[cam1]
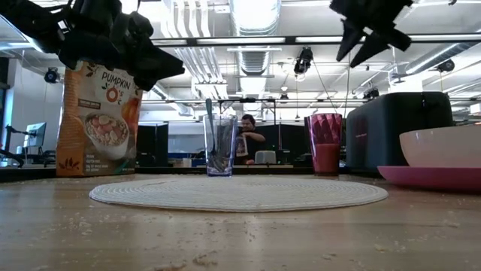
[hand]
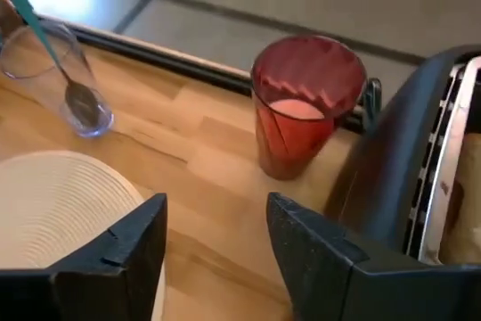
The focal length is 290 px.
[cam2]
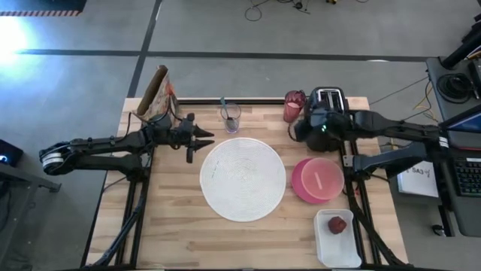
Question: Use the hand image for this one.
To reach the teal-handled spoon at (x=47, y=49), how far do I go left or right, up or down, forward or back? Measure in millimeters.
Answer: left by 188 millimetres, up by 59 millimetres, forward by 262 millimetres

